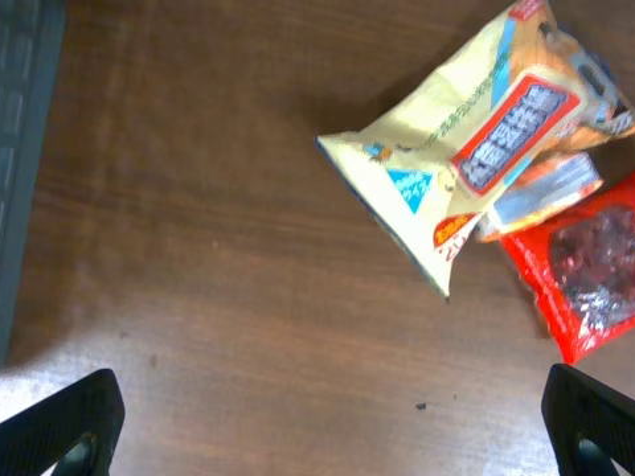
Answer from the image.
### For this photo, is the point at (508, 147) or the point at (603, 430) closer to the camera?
the point at (603, 430)

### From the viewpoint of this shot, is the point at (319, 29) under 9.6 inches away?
nope

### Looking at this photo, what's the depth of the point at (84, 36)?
13.2 inches

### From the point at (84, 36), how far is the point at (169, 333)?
9.5 inches

